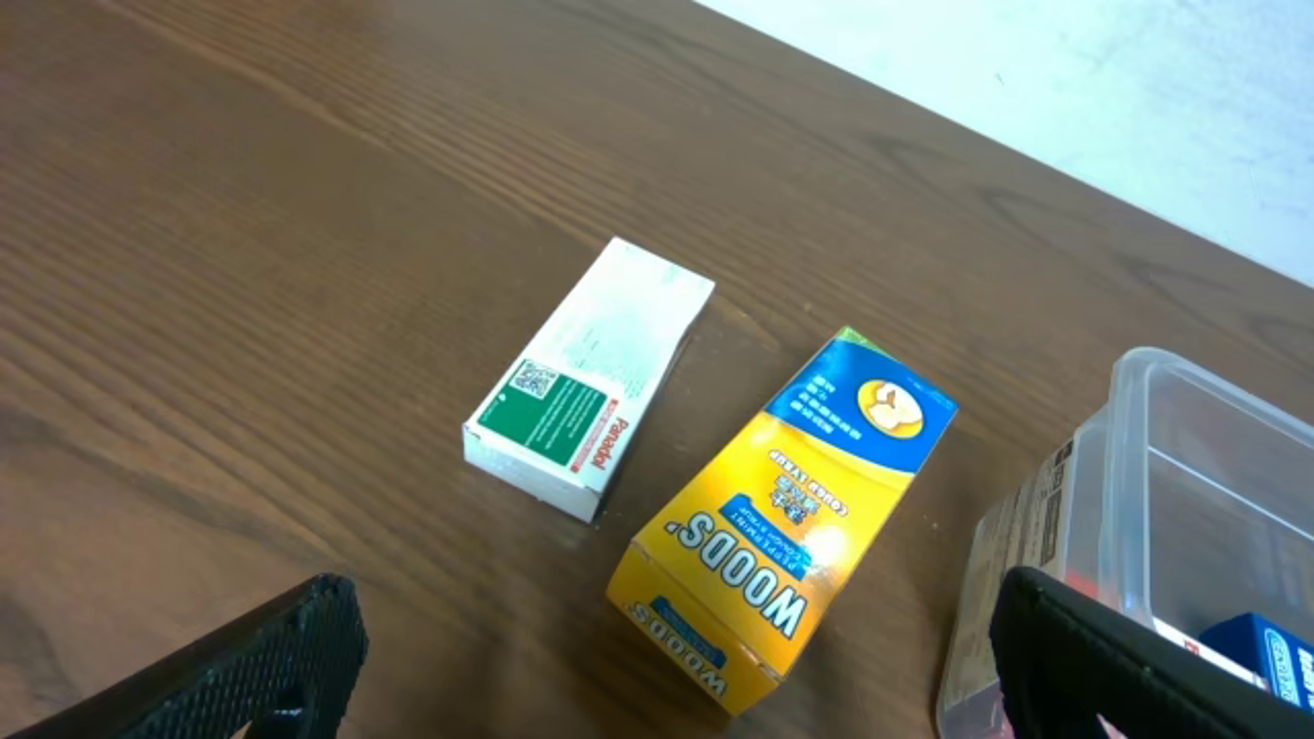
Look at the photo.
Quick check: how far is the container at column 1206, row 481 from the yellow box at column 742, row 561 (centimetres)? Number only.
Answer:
16.9
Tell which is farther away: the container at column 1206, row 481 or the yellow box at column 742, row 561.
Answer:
container
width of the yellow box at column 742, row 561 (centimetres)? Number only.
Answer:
5.4
